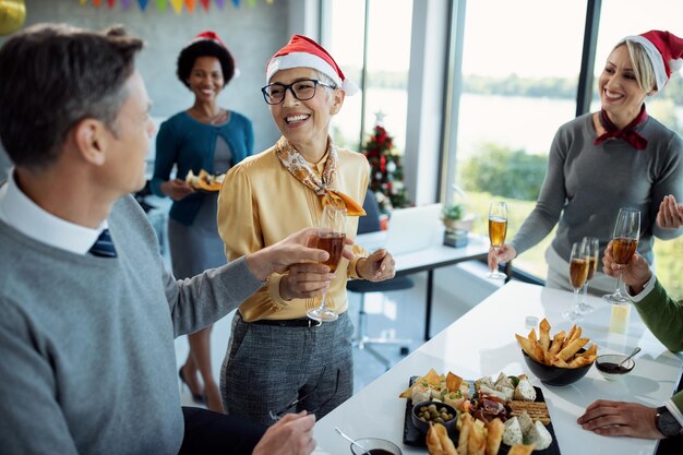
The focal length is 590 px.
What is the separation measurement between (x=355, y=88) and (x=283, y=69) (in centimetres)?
31

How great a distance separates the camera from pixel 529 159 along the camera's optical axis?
3.96m

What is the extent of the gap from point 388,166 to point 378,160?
11 cm

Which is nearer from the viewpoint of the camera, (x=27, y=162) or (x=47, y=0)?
(x=27, y=162)

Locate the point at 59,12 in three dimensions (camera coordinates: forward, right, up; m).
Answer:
(6.01, -2.90, 2.21)

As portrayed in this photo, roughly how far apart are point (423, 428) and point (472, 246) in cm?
236

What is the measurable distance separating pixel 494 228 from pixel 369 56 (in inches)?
157

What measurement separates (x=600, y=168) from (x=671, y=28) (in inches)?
45.9

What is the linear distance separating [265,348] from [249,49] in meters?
5.81

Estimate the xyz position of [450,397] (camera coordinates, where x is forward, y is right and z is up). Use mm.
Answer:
(1386, 257, -403)

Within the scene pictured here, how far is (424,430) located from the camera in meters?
1.26

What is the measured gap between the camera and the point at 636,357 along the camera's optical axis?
1.77 meters

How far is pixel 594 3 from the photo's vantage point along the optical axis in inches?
130

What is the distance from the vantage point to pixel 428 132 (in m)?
4.72

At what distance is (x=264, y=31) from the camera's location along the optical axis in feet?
22.8

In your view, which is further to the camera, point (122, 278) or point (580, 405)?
point (580, 405)

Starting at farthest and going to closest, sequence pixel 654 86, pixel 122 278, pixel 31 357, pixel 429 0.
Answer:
1. pixel 429 0
2. pixel 654 86
3. pixel 122 278
4. pixel 31 357

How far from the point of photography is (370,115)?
229 inches

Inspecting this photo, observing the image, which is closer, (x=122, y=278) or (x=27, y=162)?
(x=27, y=162)

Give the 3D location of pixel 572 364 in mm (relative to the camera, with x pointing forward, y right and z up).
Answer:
(1515, 597, -356)

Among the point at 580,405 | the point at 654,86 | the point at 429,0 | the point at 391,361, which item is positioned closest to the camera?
the point at 580,405

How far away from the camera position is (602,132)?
239 cm

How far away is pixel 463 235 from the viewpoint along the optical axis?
3.46 metres
